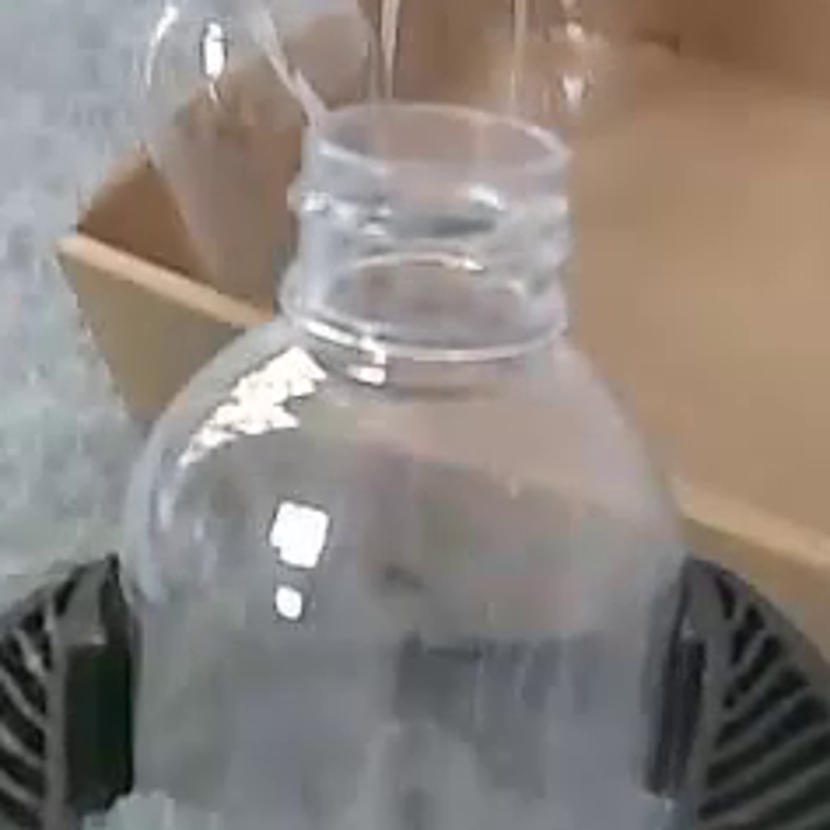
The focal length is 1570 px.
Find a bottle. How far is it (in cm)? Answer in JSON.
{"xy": [400, 523], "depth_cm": 11.6}
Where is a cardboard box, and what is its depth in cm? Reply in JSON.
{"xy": [821, 397], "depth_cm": 30.8}
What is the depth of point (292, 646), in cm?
11.8
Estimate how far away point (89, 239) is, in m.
0.287
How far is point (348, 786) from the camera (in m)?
0.121
